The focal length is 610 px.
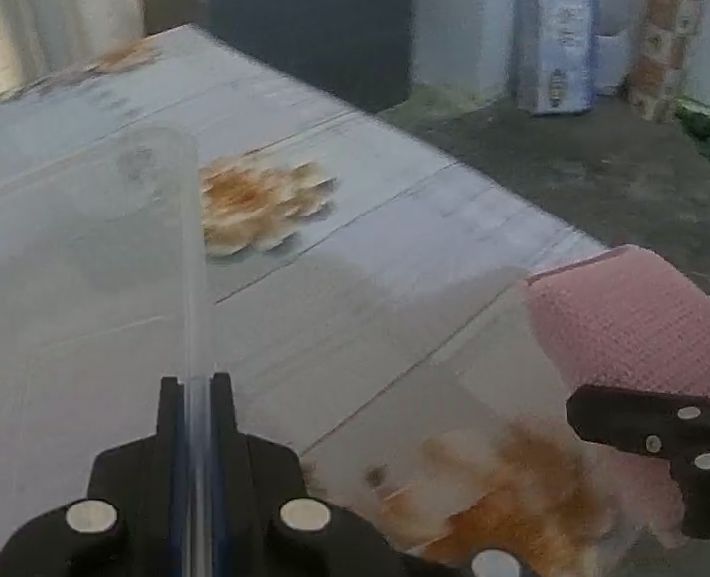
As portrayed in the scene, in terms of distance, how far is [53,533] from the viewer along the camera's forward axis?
0.069 meters

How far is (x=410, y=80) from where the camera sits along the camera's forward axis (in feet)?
4.460

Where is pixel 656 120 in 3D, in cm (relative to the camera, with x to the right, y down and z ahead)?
(84.1, -41.7, 145.9)

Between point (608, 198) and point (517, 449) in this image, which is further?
point (608, 198)

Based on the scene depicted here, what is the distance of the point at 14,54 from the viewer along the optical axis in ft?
2.912

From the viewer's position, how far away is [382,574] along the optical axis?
7.3 cm

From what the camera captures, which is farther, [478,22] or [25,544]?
[478,22]

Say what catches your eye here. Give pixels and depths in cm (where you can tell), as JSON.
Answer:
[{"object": "floral table", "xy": [382, 200], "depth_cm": 37.1}, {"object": "clear plastic container", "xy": [25, 299]}, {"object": "grey cabinet", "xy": [283, 20], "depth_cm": 100.8}]

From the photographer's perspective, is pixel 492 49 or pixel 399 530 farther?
pixel 492 49

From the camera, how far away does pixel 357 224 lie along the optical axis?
0.353 metres

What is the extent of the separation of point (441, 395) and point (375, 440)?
38 mm

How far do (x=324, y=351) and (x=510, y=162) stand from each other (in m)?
1.084

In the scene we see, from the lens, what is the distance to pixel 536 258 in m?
0.340

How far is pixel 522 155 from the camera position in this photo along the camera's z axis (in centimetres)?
128.6

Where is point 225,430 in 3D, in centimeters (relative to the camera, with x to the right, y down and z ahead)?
(-2.1, 2.4, 9.9)

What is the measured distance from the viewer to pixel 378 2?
1148 mm

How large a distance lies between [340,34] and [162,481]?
116.1 cm

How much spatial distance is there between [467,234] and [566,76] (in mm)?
1184
